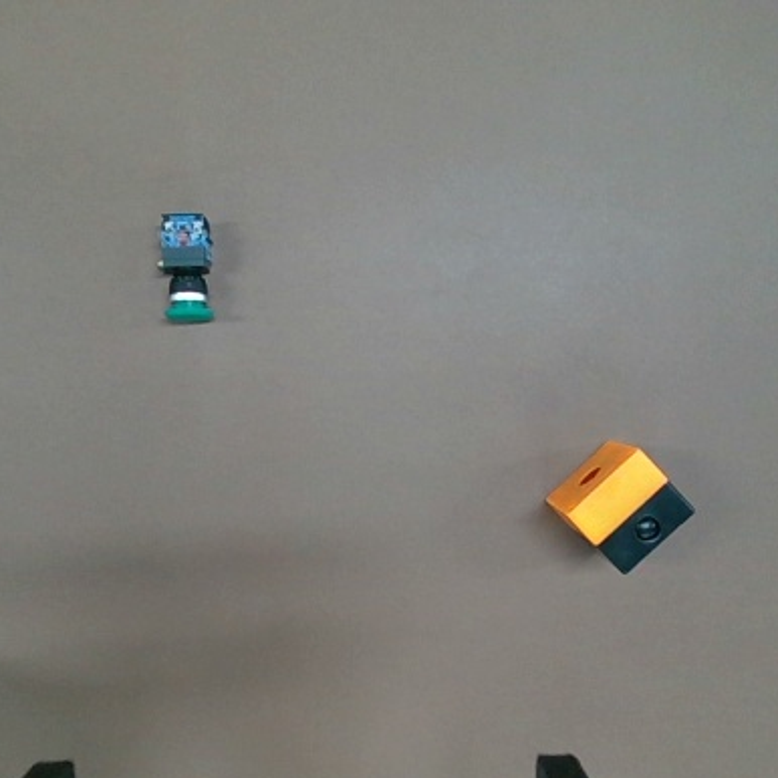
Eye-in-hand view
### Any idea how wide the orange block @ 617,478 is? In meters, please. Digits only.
0.073

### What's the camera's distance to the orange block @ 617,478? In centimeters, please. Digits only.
56.9

